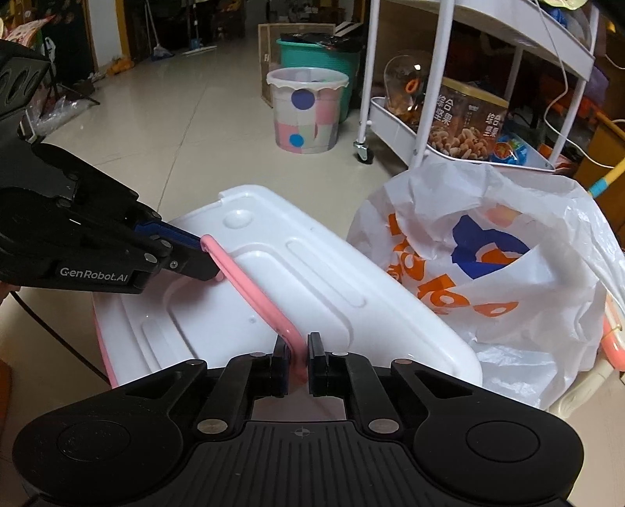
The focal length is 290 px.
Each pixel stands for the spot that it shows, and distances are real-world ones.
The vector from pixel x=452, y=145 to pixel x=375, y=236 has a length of 235 mm.
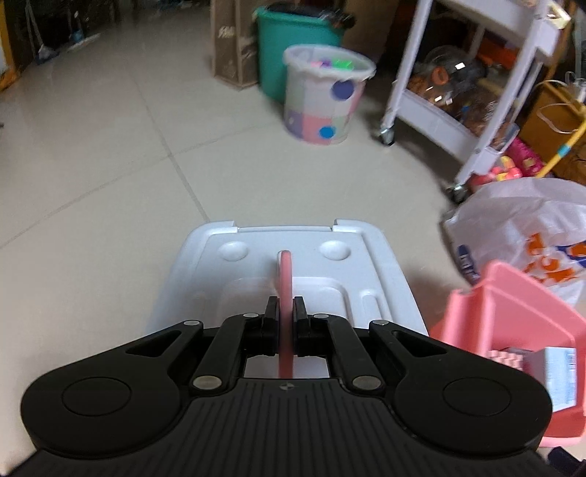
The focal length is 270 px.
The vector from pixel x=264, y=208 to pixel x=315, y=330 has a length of 360 mm.
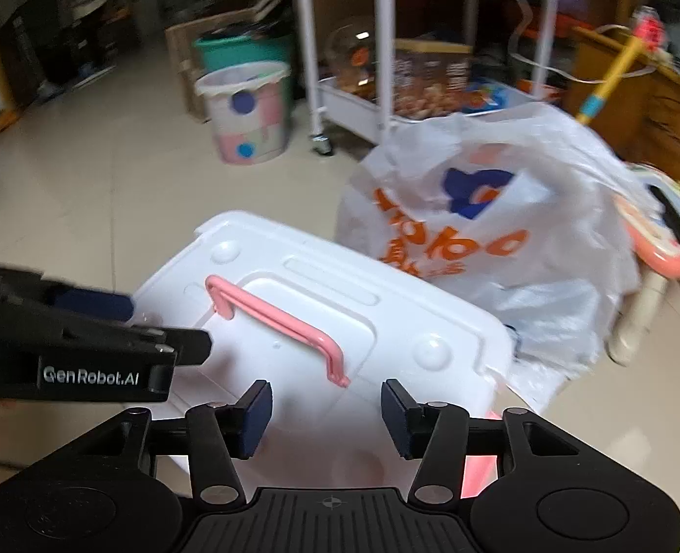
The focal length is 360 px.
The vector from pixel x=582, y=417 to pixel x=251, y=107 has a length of 727 mm.
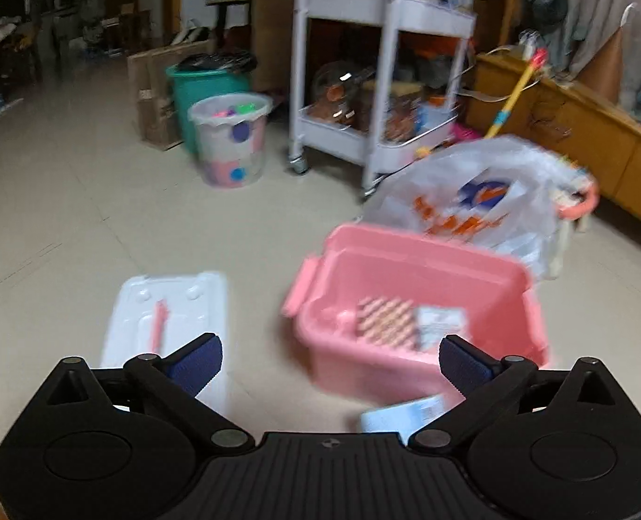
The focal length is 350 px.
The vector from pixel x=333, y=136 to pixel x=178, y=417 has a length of 744 mm.
